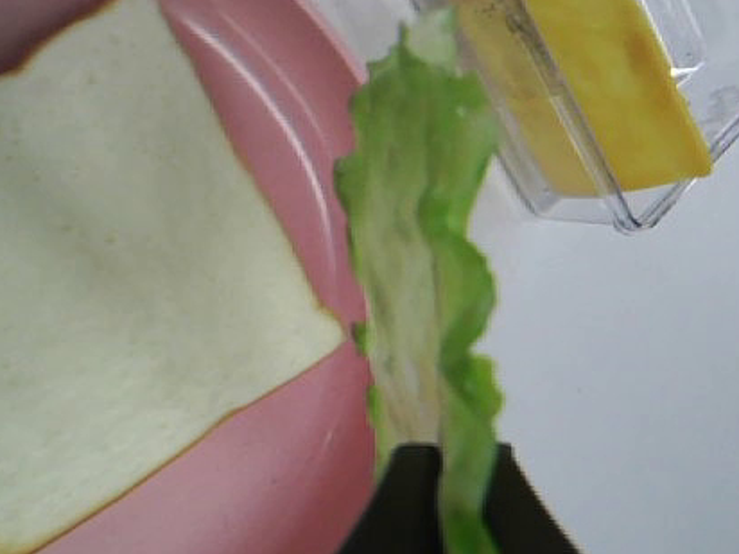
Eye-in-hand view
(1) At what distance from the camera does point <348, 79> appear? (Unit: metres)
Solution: 0.243 m.
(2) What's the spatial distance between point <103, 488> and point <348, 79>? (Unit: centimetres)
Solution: 12.1 cm.
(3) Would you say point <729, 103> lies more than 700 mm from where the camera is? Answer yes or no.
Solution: No.
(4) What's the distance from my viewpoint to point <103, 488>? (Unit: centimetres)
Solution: 21.7 cm.
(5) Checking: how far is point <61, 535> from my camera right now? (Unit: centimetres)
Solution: 21.3 cm.
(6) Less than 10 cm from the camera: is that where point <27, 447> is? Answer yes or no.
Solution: No.
